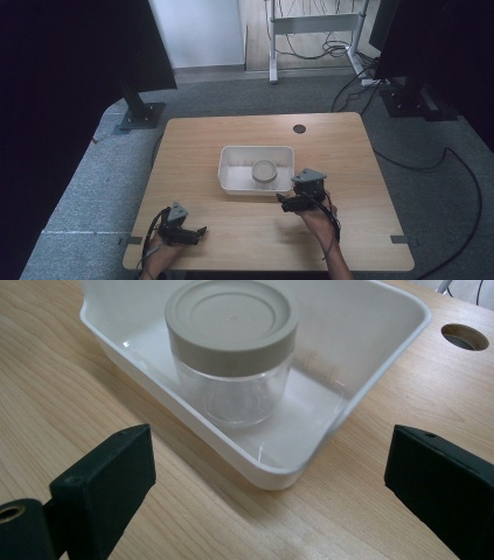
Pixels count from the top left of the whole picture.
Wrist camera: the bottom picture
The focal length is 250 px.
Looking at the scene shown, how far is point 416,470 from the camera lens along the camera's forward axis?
7.9 centimetres

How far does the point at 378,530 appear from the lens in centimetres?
16.6

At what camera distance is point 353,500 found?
177 mm

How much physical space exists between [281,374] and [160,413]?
0.364 feet

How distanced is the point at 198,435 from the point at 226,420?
0.080 feet

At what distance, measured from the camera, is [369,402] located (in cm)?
22.8

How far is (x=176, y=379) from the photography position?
9.25 inches

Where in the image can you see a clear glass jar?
(233, 385)

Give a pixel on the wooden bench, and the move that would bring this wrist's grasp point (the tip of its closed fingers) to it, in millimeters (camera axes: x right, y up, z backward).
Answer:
(59, 397), offset (-175, 26, -110)

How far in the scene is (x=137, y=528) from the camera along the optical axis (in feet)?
0.531

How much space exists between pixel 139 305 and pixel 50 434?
0.144 meters

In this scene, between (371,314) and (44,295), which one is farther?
(44,295)

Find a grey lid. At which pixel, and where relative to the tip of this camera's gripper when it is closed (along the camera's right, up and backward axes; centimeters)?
(231, 320), offset (-1.8, 6.6, -3.9)

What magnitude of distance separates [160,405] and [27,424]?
107 mm

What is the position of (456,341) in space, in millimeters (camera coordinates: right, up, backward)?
(250, 94, -300)

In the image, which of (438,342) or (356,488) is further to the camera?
(438,342)

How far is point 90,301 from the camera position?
8.27 inches

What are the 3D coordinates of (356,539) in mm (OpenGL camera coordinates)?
(71, -77, -162)

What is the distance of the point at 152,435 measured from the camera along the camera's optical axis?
20.2 centimetres

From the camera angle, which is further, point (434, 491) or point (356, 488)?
point (356, 488)

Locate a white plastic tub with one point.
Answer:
(371, 368)
